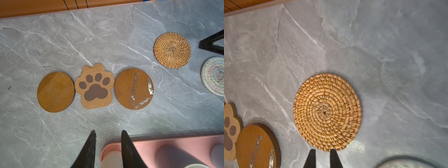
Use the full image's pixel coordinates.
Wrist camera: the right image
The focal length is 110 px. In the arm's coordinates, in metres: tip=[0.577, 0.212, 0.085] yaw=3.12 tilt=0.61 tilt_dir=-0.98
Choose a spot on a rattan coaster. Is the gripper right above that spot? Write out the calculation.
Rattan coaster: at (327, 112)
Going straight down, the gripper lands at: (340, 132)
Offset right in the image ≈ -0.020 m
Offset up in the image ≈ 0.025 m
Image right, in the arm's axes = (cos(yaw), sin(yaw)) = (cos(3.12), sin(3.12)) = (-1.000, 0.022)
Image up, in the arm's axes = (-sin(yaw), cos(yaw)) = (-0.022, -1.000)
Move = offset right * image right + offset up * image up = -0.020 * (-1.000, 0.022) + 0.025 * (-0.022, -1.000) = (0.019, -0.025) m
New position = tip + move = (0.577, 0.212) + (0.019, -0.025) = (0.596, 0.187) m
Length of the move = sqrt(0.019^2 + (-0.025)^2) = 0.031 m
Lined up (within 0.02 m)? 0.031 >= 0.02, so no
